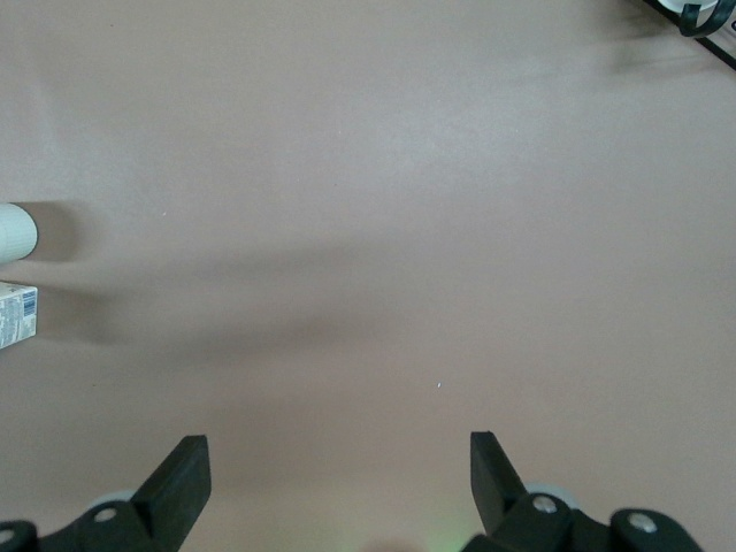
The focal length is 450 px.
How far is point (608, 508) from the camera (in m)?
0.66
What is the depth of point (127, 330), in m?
0.62
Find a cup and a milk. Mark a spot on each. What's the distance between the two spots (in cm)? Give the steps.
Cup: pixel (15, 230), depth ≈ 55.0 cm
Milk: pixel (15, 316), depth ≈ 57.7 cm
Gap across the image ≈ 11.2 cm
Depth gap = 57.7 - 55.0 = 2.7 cm
Total distance = √(gap across the image² + depth gap²) = √(11.2² + 2.7²) = 11.5 cm
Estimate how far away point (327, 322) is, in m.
0.61
